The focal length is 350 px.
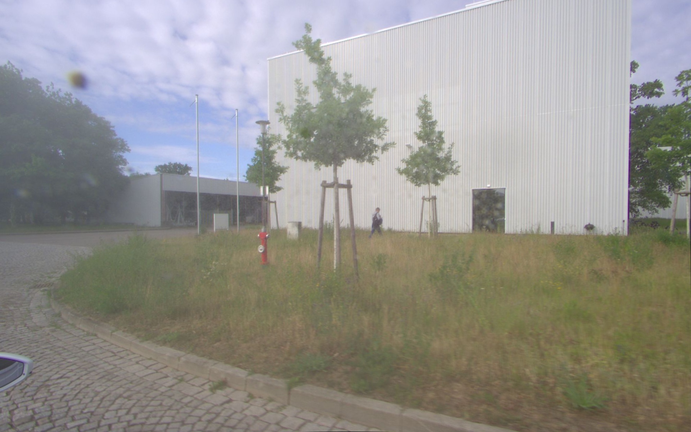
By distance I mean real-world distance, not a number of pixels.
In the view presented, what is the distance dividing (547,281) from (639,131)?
54872mm

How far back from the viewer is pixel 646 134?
45105 mm

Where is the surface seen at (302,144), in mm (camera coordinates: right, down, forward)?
(-893, -1549, 7257)

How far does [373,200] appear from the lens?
2660cm

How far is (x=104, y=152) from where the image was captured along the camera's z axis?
34.6 metres

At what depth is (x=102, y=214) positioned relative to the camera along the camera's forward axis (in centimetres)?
4285

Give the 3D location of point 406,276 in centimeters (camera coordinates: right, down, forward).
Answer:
(125, 108, 734)

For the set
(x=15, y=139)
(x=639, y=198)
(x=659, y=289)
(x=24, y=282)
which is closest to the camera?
(x=659, y=289)

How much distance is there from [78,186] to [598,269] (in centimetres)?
4082

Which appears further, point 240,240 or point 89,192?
point 89,192

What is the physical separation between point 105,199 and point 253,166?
98.0 feet

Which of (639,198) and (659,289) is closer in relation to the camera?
(659,289)

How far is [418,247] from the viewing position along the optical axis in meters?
12.1

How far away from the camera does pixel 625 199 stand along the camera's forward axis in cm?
1972

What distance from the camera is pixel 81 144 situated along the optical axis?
32213 millimetres

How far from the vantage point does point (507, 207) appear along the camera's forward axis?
73.6 ft

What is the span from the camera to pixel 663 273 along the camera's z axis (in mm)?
7497

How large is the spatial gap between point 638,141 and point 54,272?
58.7 meters

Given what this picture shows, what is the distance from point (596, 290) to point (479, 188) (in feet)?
59.2

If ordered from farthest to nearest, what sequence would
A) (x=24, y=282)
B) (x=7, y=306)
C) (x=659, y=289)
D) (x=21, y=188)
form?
(x=21, y=188) → (x=24, y=282) → (x=7, y=306) → (x=659, y=289)

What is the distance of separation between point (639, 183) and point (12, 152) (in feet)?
238

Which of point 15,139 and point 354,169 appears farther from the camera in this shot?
point 15,139

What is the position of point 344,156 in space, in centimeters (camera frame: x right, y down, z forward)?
(-3, -136, 754)
